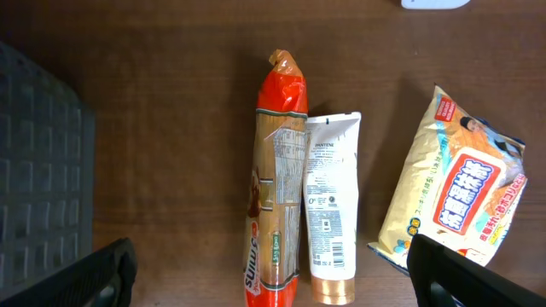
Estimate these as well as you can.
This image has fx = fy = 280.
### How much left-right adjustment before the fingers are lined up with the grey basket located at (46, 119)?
left 22.3 cm

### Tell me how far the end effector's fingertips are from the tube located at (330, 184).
23.2 cm

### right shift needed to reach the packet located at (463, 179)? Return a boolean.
true

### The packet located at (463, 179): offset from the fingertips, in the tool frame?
right 21.2 cm, down 8.7 cm, forward 19.2 cm

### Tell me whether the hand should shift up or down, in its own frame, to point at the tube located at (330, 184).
down

